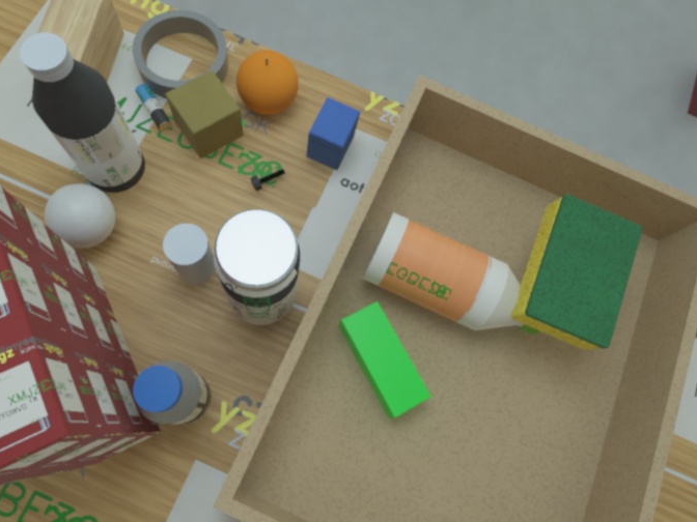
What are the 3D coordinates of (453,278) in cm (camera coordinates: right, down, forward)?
(8.8, 1.4, 45.7)

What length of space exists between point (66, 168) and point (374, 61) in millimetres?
1175

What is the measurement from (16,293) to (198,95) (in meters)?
0.286

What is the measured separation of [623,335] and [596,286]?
11.3 cm

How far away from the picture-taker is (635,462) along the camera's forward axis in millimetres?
444

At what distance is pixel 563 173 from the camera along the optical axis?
1.738 ft

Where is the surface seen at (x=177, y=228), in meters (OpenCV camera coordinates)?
(-0.141, -0.027, 0.443)

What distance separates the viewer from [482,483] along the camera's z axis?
474mm

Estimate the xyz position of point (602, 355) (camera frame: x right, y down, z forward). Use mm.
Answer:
(239, 89, 521)

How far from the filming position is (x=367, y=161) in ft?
1.820

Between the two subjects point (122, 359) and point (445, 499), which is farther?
point (445, 499)

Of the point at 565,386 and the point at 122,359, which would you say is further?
the point at 565,386

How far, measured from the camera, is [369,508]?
45.6 centimetres

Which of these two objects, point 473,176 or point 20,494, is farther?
point 473,176

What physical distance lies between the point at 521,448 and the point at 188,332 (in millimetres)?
313

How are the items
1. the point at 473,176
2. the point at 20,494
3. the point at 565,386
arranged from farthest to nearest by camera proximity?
the point at 473,176
the point at 565,386
the point at 20,494

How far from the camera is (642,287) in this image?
547 mm

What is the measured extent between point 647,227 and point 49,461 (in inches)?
21.65

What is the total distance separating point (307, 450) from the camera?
463 mm

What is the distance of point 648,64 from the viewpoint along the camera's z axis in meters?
1.645

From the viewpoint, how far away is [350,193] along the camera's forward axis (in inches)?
21.33

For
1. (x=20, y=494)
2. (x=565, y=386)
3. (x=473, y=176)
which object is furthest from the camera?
(x=473, y=176)

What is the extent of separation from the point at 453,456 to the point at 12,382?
0.354m
